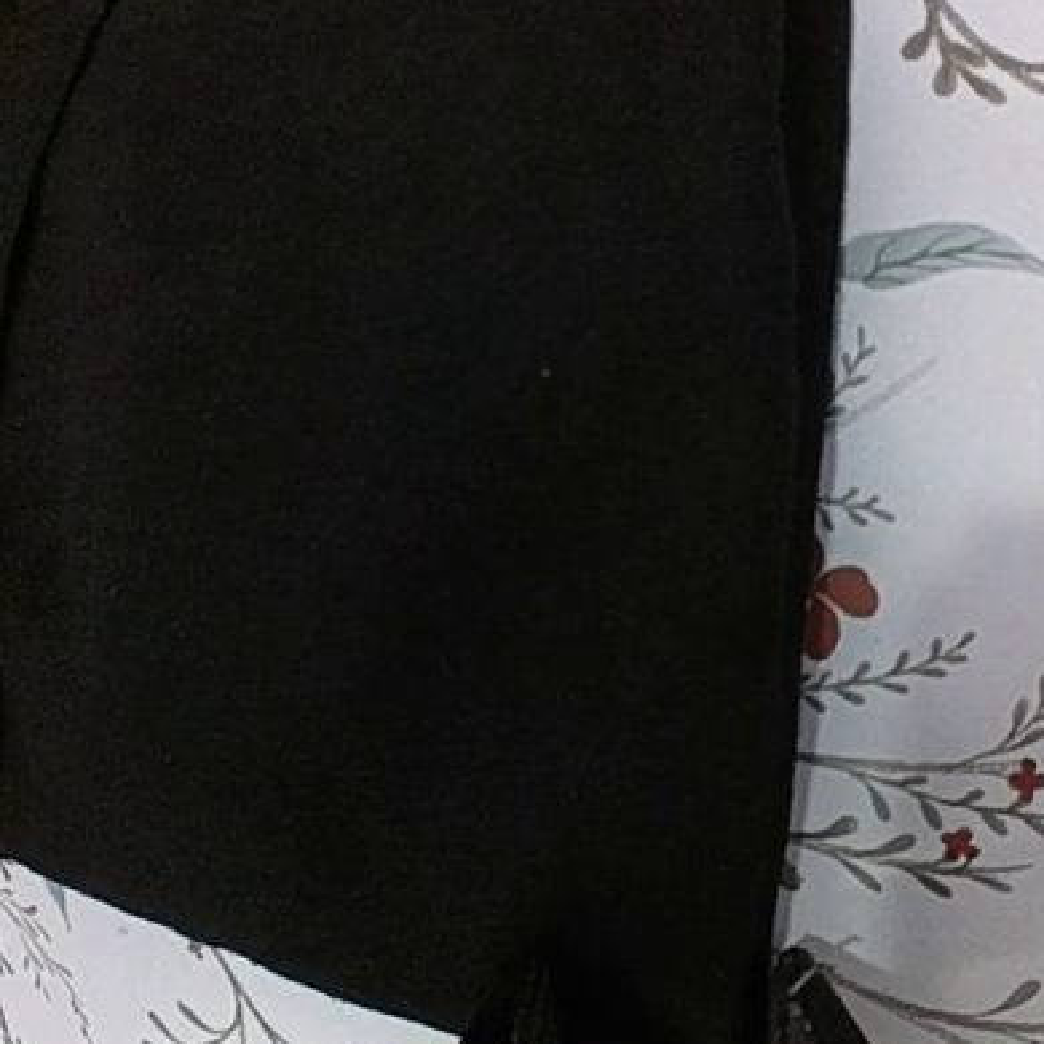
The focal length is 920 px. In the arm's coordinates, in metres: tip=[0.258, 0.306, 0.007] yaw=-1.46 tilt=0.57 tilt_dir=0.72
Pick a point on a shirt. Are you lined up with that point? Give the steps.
Shirt: pixel (376, 421)
Spot straight below the gripper: (672, 974)
Offset right in the picture ≈ -0.038 m
Offset up in the picture ≈ 0.067 m
Picture right, in the arm's axes = (cos(yaw), sin(yaw)) = (cos(-1.46), sin(-1.46)) = (0.111, -0.994)
Picture up, in the arm's axes = (-sin(yaw), cos(yaw)) = (0.994, 0.111)
Move = offset right * picture right + offset up * picture up = -0.038 * (0.111, -0.994) + 0.067 * (0.994, 0.111) = (0.062, 0.045) m
Target = tip + move = (0.258, 0.306) + (0.062, 0.045) = (0.320, 0.351) m
Distance to move = sqrt(0.062^2 + 0.045^2) = 0.077 m
Lined up (within 0.02 m)? 0.077 >= 0.02, so no
